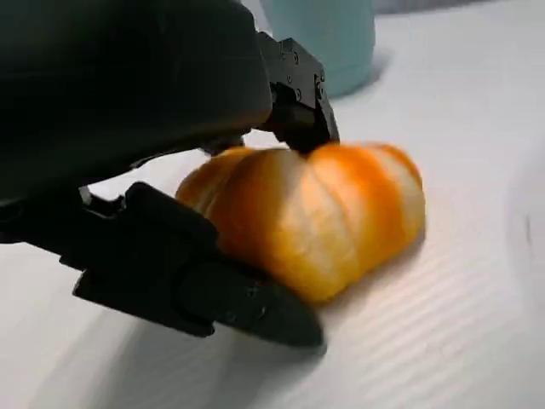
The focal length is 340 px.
i need the depth for the spot at (403, 210)
I need it in centimetres. Return JSON. Answer: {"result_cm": 12}
Based on this photo, what's the distance between the spot at (22, 327) and the spot at (163, 371) in centimetres? Return JSON. Answer: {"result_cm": 10}
Would you say the spot at (163, 371) or the spot at (13, 271) is farther from the camera? Return JSON. Answer: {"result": "spot at (13, 271)"}
distance from camera to the spot at (401, 290) in centimetres? Return JSON. Answer: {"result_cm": 12}
Which object, the spot at (22, 327) or the spot at (375, 283), has more distance to the camera? Return JSON. Answer: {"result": "spot at (22, 327)"}
